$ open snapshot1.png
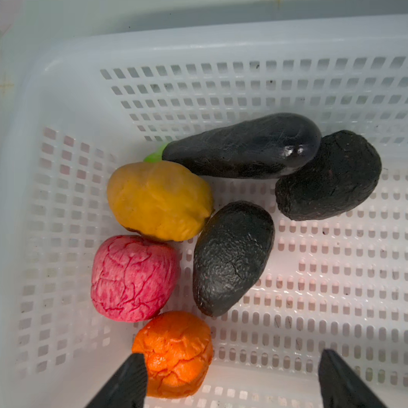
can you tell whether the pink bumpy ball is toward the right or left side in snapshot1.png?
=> left
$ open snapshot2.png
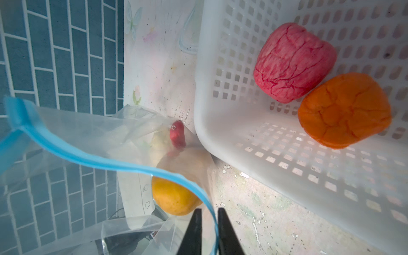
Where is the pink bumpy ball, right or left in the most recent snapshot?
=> right
